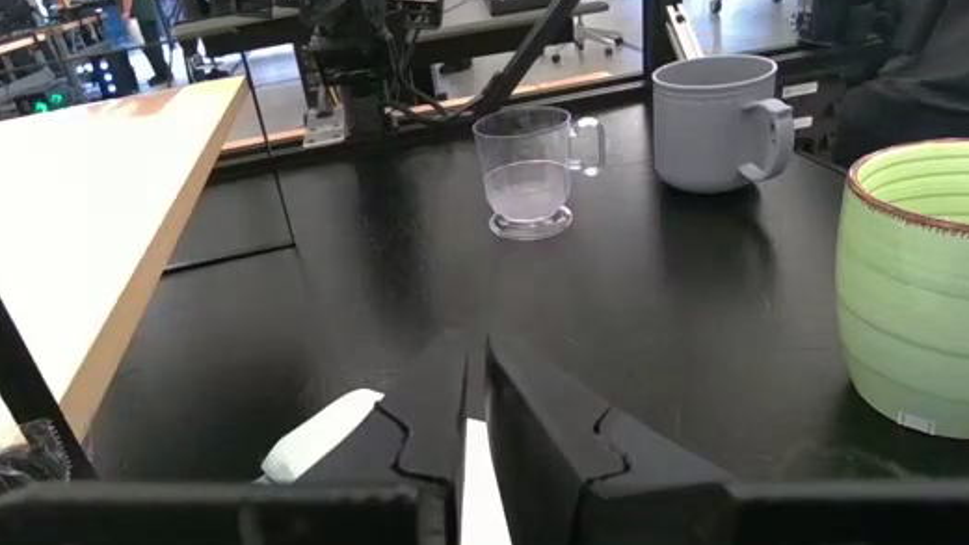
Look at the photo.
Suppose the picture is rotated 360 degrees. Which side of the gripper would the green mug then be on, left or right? right
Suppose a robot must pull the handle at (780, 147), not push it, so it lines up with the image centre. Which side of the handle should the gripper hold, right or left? left
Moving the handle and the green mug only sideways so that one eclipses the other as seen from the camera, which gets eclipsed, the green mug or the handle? the handle
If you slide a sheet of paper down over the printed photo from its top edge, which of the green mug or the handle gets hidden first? the handle
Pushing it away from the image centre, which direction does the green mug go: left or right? right
